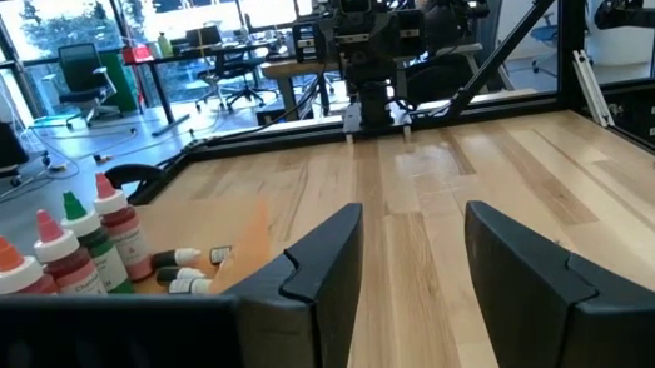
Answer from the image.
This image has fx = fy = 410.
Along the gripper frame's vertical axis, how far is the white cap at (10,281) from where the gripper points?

0.128 m down.

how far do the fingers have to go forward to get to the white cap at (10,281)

0.139 m.

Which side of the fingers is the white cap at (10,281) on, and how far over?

0.273 m to the left.

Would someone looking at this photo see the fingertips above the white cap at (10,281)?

Yes.

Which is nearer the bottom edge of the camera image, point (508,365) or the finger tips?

Point (508,365).

